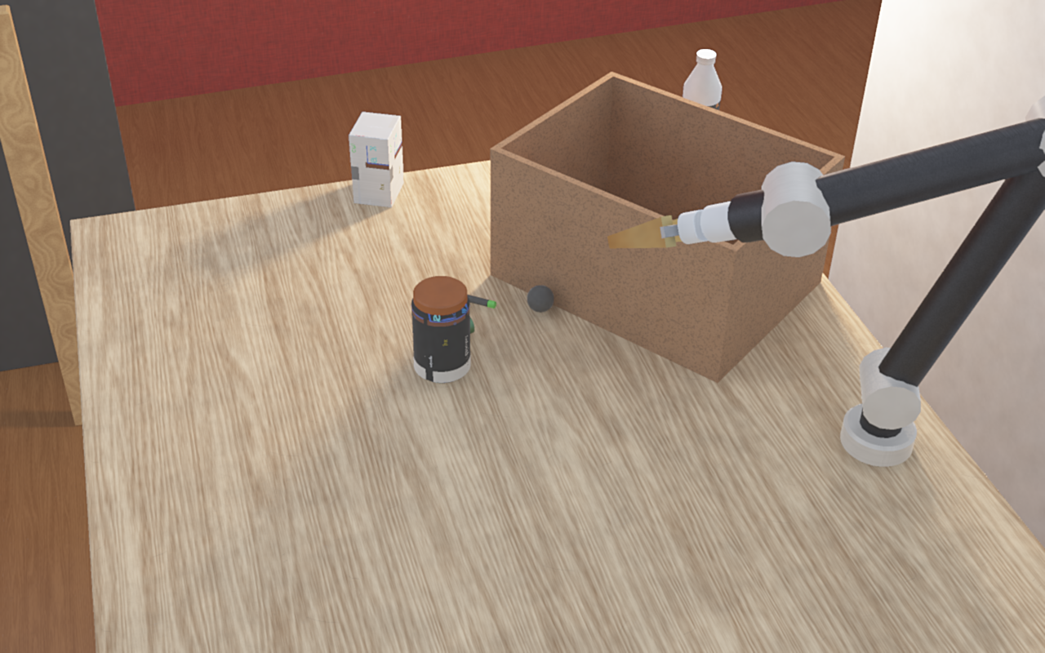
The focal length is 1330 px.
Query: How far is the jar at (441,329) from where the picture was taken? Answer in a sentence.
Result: The z-distance from the camera to the jar at (441,329) is 1.75 m.
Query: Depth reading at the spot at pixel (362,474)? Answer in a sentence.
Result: The distance between the camera and the spot at pixel (362,474) comes out to 1.67 m.
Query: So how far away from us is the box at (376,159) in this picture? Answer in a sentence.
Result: The camera is separated from the box at (376,159) by 2.10 m.
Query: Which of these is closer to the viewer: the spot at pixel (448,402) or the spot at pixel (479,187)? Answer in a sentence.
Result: Of the spot at pixel (479,187) and the spot at pixel (448,402), the one nearer the lens is the spot at pixel (448,402).
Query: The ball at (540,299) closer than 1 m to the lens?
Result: No
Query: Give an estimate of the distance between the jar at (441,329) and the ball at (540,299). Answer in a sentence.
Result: In the real scene, the jar at (441,329) and the ball at (540,299) are separated by 0.22 m, point to point.
